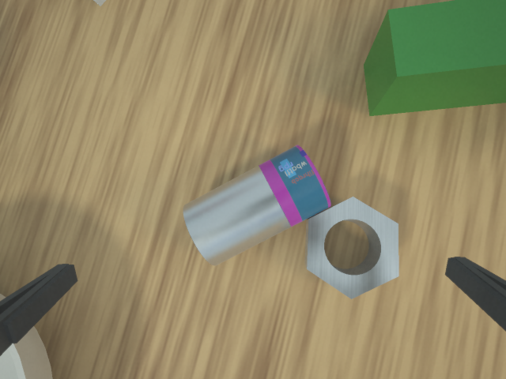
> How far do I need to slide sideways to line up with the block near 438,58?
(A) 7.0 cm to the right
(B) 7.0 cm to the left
(A) 7.0 cm to the right
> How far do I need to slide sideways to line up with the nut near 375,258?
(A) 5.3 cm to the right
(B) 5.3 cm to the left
(A) 5.3 cm to the right
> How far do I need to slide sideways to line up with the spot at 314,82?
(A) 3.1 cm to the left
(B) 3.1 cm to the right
(B) 3.1 cm to the right
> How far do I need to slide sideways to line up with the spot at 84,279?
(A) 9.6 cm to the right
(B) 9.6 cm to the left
(B) 9.6 cm to the left
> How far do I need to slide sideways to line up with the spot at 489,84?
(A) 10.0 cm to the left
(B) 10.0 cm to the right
(B) 10.0 cm to the right
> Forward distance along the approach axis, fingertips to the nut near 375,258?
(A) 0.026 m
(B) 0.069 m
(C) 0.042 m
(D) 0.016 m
(C) 0.042 m
